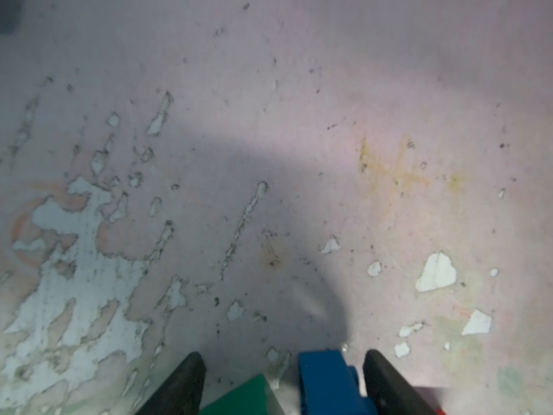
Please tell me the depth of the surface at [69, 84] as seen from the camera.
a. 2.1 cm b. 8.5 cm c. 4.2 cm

b.

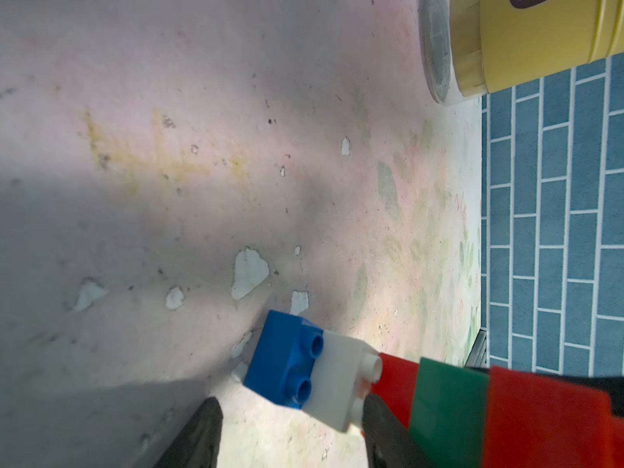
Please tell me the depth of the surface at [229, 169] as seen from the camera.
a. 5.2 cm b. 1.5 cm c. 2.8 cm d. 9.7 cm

d.

